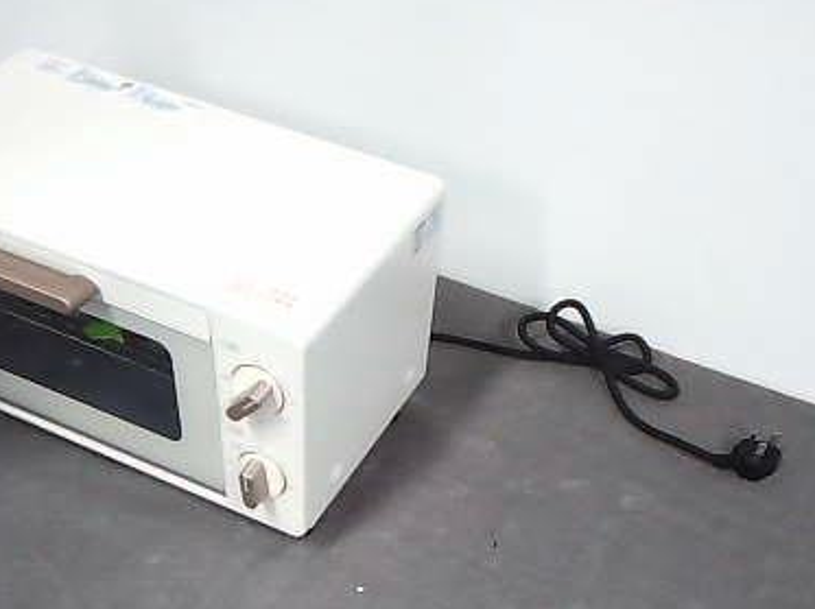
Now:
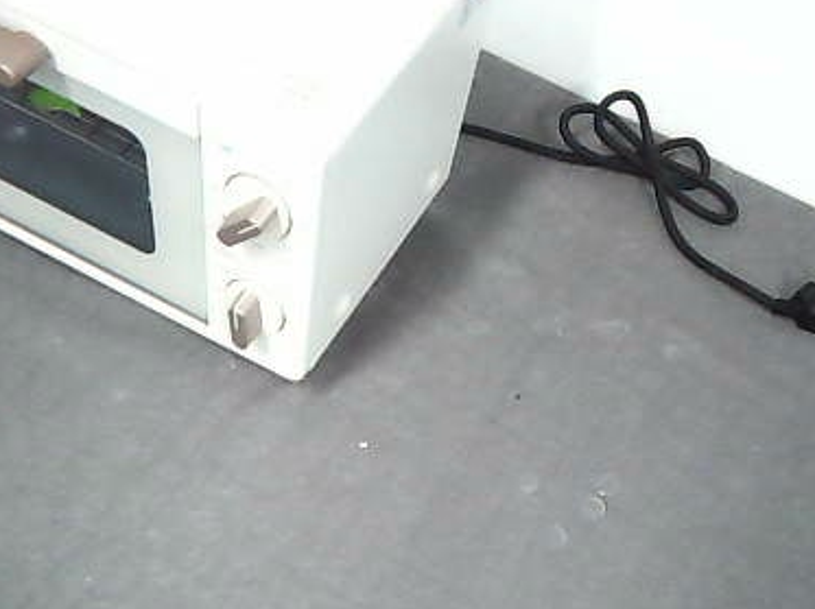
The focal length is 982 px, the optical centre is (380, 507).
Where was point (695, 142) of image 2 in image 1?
[636, 337]
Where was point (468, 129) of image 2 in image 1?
[442, 338]
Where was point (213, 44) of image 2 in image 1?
[218, 274]
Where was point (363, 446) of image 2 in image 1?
[360, 590]
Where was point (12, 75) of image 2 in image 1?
[68, 305]
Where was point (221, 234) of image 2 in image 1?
[230, 412]
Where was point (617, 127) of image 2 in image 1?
[567, 329]
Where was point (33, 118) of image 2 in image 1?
[88, 348]
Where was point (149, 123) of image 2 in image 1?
[172, 334]
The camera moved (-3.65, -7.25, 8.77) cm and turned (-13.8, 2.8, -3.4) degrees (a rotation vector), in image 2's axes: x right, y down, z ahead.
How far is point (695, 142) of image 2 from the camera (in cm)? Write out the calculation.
Match in image 1: (636, 337)
Lens distortion: small
Without the rotation = (636, 337) rotated by (13.8, -2.8, 3.4) degrees = (619, 97)
Disparity in x = 619 - 695 = -76 px
Pixels from centre = 619 - 380 = 239 px
Depth = (focal length * move right - pixels from centre * move ahead) / disparity = (982 * (-3.65) - 239 * 8.77) / (-76) = (-3584.3 - 2096.03) / (-76) = -5680.33 / (-76) = 74.7 cm
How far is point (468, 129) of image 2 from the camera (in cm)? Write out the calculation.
Match in image 1: (442, 338)
Lens distortion: small
Without the rotation = (442, 338) rotated by (13.8, -2.8, 3.4) degrees = (415, 82)
Disparity in x = 415 - 468 = -53 px
Pixels from centre = 415 - 380 = 35 px
Depth = (focal length * move right - pixels from centre * move ahead) / disparity = (982 * (-3.65) - 35 * 8.77) / (-53) = (-3584.3 - 306.95) / (-53) = -3891.25 / (-53) = 73.4 cm
